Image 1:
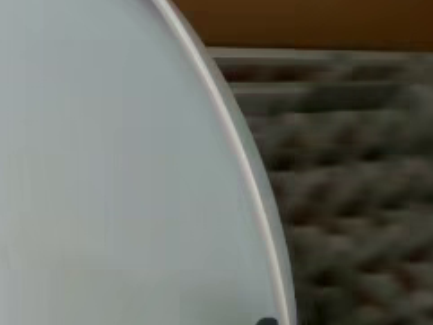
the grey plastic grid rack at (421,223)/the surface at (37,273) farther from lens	The grey plastic grid rack at (421,223).
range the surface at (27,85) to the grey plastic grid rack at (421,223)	46.5cm.
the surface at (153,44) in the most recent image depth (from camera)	11.0cm.
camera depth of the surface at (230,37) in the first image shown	49.1cm.
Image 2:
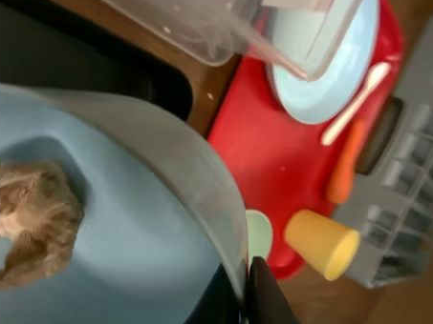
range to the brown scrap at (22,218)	12.2cm.
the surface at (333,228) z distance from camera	38.9cm.
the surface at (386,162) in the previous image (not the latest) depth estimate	53.2cm.
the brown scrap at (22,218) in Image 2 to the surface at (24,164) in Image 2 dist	2.1cm.
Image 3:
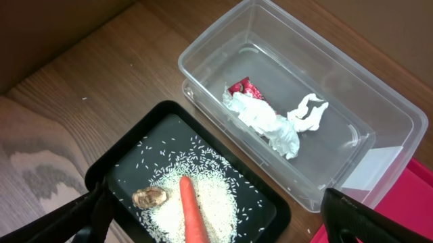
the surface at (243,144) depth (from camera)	37.9cm.
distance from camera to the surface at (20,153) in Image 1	13.3cm.
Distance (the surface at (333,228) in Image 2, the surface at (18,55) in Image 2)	36.3cm.
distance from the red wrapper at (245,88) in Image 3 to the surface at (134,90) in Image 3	20.8cm.
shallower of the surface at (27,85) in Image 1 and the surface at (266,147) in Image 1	The surface at (27,85) in Image 1.
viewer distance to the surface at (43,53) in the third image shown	41.3cm.
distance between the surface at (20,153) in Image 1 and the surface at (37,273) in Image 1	2.7cm.
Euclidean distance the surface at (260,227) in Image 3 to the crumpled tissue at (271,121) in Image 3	16.9cm.
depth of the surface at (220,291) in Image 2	6.9cm.
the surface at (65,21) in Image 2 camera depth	18.0cm.
